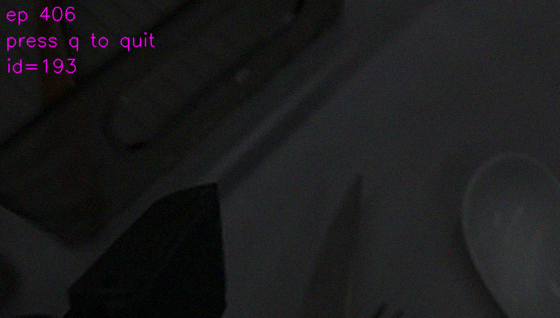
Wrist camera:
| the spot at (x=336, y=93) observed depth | 0.228 meters |
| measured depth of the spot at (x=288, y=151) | 0.218 meters |
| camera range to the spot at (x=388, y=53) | 0.236 meters |
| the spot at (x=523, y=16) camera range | 0.245 meters |
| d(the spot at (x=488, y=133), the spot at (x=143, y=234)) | 0.175 meters |
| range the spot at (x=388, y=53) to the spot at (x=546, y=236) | 0.102 meters |
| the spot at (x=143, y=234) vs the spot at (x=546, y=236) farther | the spot at (x=546, y=236) |
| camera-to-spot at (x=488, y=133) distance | 0.221 meters |
